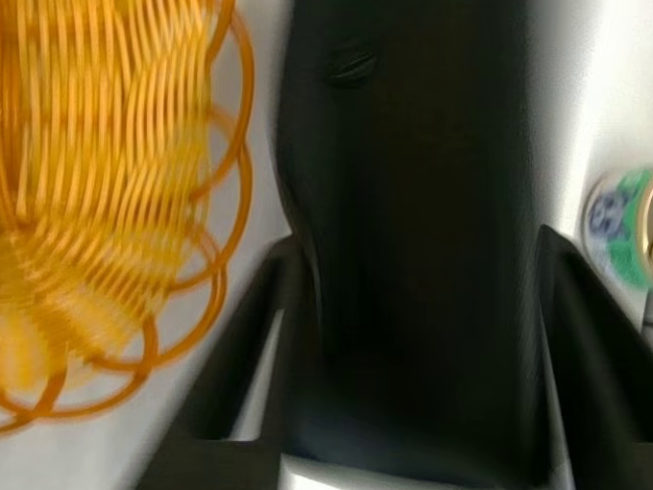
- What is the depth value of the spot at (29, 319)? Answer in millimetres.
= 222
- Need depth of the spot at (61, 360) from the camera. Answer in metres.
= 0.226
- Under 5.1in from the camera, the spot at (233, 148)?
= Nope
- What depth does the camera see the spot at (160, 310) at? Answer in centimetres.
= 24.4
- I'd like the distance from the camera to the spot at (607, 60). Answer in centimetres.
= 40.2
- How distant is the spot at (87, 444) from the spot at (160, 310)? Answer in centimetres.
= 5.5
